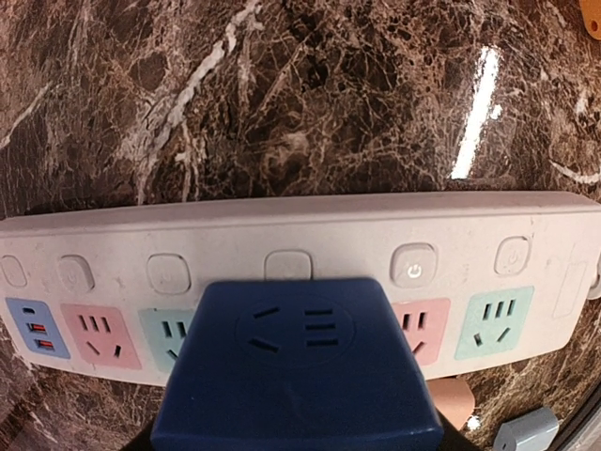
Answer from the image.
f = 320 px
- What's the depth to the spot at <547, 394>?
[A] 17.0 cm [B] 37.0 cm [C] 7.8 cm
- [A]
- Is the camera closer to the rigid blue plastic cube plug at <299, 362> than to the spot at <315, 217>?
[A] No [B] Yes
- [B]
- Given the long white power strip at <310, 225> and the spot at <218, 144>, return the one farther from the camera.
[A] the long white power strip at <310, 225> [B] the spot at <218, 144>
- [B]
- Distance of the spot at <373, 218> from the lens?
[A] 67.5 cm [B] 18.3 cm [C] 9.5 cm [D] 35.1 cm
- [C]
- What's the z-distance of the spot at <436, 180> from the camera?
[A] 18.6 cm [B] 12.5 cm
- [B]
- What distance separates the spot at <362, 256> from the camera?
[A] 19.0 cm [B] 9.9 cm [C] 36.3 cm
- [B]
